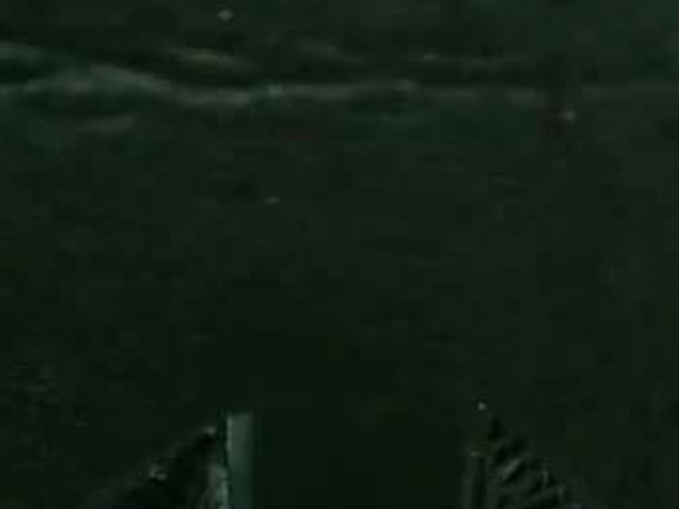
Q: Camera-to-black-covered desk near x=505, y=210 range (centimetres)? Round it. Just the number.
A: 18
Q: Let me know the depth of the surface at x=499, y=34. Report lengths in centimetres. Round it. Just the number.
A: 17
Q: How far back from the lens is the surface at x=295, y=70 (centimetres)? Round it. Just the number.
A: 17
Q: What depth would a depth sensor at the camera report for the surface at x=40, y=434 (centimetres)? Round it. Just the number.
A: 19
